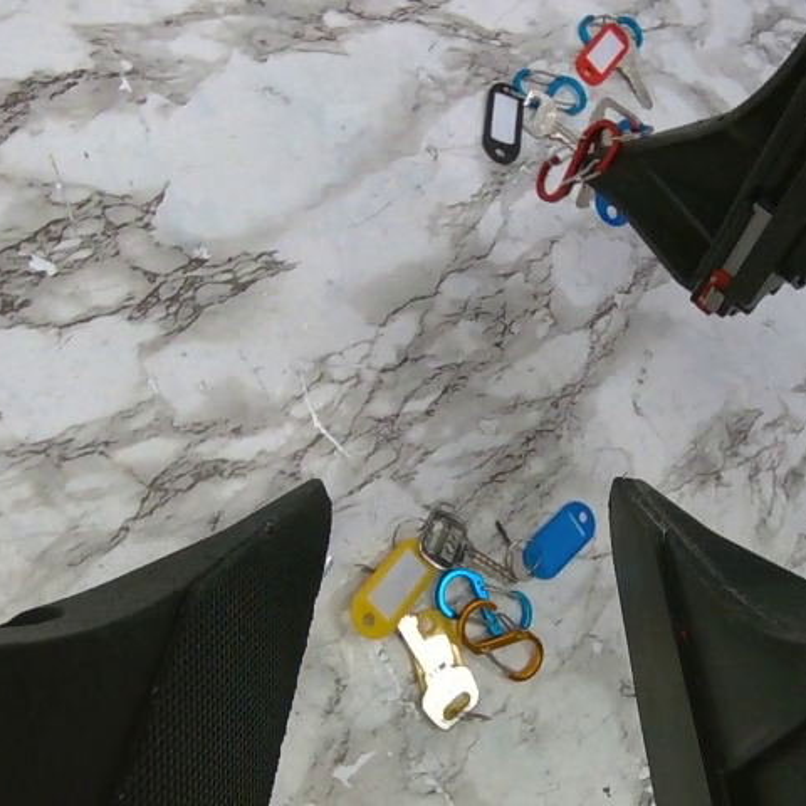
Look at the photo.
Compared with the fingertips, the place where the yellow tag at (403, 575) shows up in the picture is lower.
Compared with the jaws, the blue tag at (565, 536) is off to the right.
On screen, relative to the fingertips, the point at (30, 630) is lower.
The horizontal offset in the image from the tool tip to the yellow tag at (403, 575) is 0.03 metres left.
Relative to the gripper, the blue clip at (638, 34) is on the right.
